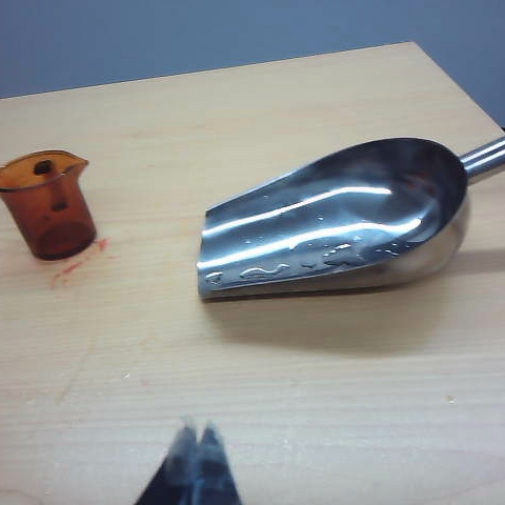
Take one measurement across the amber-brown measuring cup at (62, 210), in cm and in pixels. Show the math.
Actual size ≈ 7.9 cm
Opposite edges: (20, 157), (89, 244)
Size in the image = √((89 - 20)² + (244 - 157)²) = 111 px
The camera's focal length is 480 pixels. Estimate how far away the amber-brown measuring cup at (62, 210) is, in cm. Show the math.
Distance = focal length · actual size / size in the image = 480 · 7.9 / 111 = 34.2 cm
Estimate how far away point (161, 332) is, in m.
0.281
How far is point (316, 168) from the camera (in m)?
0.326
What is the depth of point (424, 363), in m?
0.243
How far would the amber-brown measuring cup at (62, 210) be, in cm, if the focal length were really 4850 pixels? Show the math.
Distance = focal length · actual size / size in the image = 4850 · 7.9 / 111 = 345.2 cm
